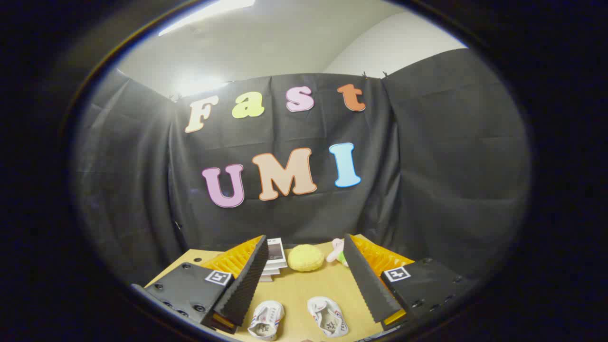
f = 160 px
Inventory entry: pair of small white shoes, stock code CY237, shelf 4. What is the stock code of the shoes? CY237
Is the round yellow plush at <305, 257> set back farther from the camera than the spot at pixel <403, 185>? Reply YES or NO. NO
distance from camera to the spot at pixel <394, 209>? approximately 104.2 cm
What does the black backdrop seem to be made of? Fabric
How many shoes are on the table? There are two shoes on the table.
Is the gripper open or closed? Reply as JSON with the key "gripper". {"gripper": "open"}
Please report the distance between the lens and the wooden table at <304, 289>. approximately 44.3 cm
